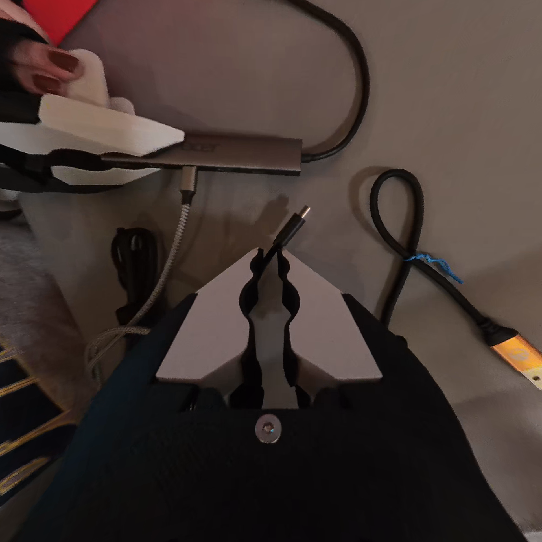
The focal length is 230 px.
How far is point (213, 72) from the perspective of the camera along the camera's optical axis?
0.552 ft

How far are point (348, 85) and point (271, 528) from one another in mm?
198

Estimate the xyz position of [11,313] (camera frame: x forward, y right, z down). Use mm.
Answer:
(195, -222, 36)

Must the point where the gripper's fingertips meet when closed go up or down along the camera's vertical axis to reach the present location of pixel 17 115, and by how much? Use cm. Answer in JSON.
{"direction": "up", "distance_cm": 6.0}

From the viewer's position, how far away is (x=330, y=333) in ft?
0.256

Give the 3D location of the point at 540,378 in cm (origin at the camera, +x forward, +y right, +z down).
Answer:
(11.8, 14.0, 5.6)

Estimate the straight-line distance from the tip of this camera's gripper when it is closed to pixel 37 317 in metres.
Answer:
0.220

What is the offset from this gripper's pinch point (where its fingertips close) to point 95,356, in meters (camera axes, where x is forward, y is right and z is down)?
(0.045, -0.153, 0.088)

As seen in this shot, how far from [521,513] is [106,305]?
31.7cm

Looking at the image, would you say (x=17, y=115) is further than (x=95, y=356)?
No

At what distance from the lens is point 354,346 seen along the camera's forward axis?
2.88 inches

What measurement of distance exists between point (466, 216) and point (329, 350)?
123mm

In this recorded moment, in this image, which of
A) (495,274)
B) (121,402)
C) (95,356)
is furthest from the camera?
(95,356)

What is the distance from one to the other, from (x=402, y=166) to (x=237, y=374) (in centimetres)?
14.8

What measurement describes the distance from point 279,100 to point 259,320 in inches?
6.08

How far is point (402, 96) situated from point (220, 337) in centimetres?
17.0

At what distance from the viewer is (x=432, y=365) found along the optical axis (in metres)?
0.138

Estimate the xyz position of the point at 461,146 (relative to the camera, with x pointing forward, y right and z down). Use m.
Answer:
(0.129, 0.108, -0.071)

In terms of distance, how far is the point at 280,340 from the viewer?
0.533ft

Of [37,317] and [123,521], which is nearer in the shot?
[123,521]

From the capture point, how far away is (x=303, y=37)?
150mm

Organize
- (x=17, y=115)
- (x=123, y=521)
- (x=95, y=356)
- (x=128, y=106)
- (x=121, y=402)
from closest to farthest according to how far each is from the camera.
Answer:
(x=123, y=521) → (x=121, y=402) → (x=17, y=115) → (x=128, y=106) → (x=95, y=356)

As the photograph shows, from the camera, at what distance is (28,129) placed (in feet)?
0.378

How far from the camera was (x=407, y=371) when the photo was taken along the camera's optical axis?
66 millimetres

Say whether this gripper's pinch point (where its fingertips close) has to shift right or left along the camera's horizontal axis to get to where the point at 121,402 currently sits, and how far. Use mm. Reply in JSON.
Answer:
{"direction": "left", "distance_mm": 38}

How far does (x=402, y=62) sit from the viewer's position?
0.135 metres
